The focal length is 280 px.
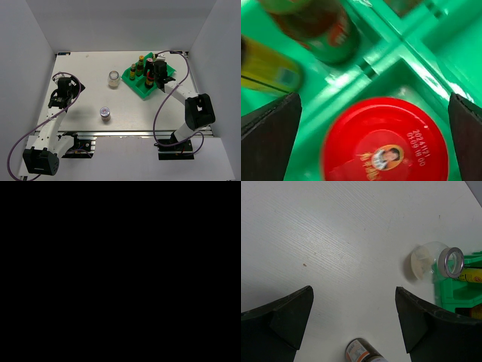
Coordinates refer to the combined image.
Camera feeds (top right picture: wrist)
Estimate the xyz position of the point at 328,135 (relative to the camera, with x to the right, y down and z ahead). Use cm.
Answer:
(-1.6, 2.2, 14.2)

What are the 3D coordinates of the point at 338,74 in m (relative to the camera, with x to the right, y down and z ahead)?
(-0.024, -0.017, 0.297)

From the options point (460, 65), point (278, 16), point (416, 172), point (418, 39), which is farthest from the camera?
point (460, 65)

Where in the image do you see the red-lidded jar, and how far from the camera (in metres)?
[383,161], 0.132 metres

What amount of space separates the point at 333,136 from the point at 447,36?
0.172 meters

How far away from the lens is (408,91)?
0.275 meters

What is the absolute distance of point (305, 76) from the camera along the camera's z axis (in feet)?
1.001

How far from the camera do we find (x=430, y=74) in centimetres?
20.5

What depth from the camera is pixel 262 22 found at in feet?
0.872

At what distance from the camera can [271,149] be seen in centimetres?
12.0

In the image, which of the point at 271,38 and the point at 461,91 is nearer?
the point at 461,91

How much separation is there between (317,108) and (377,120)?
0.092m

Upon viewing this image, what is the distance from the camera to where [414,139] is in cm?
13.2

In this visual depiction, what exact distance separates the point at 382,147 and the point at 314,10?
10.9cm

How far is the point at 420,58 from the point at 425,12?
0.037m

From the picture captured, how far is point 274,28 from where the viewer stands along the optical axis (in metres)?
0.282

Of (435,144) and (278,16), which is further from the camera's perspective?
(278,16)

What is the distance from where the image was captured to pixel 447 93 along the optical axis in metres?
0.200
